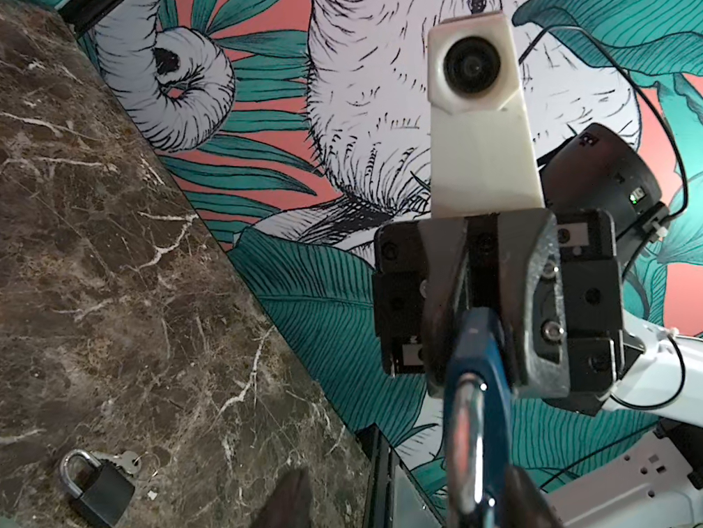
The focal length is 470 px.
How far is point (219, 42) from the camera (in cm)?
69.0
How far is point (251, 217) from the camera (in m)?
0.72
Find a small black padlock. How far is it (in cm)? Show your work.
Location: (100, 500)
Endpoints: (63, 457), (123, 513)
Apparent size = √((123 − 63)² + (513 − 457)²) = 82 px
Real size ≈ 5.1 cm
Depth = focal length × real size ÷ apparent size = 470 × 5.1 ÷ 82 = 29.2 cm
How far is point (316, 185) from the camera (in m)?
0.71
